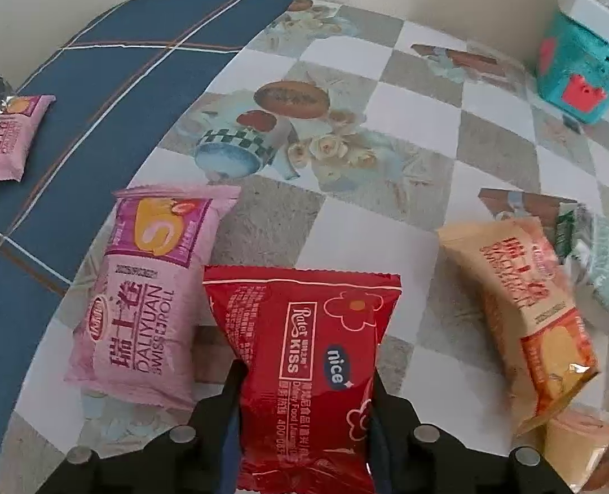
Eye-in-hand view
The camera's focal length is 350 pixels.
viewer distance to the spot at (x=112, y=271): 5.1 in
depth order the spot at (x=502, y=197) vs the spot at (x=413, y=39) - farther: the spot at (x=413, y=39)
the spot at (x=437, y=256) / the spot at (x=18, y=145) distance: 12.0 in
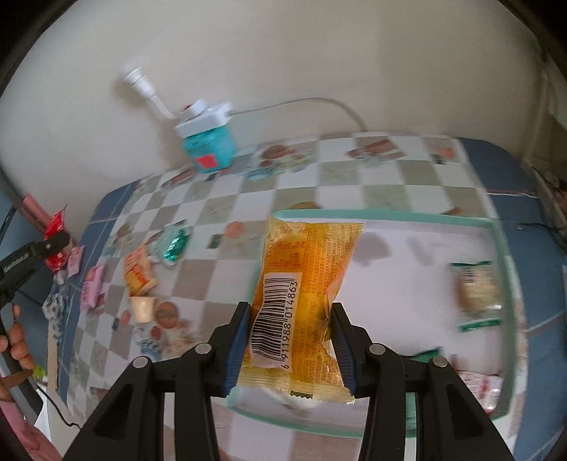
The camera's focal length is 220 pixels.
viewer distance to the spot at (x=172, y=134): 16.1 in
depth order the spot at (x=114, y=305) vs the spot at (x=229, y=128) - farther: the spot at (x=229, y=128)
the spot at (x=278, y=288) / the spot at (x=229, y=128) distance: 16.3 in
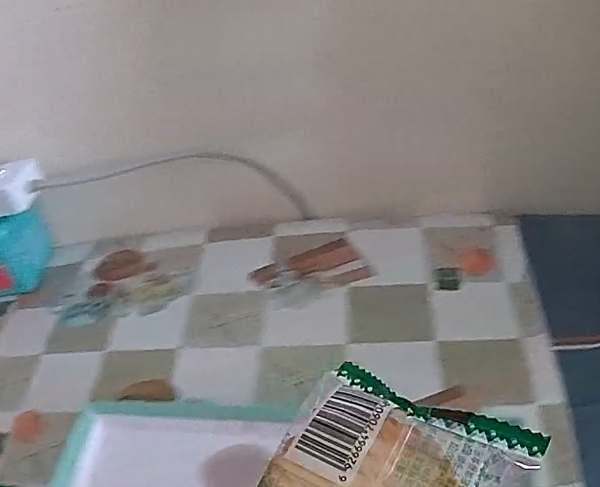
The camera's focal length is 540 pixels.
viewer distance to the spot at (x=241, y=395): 14.7 in
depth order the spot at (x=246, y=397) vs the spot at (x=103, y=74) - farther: the spot at (x=103, y=74)
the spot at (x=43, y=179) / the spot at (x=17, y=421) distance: 8.7 in
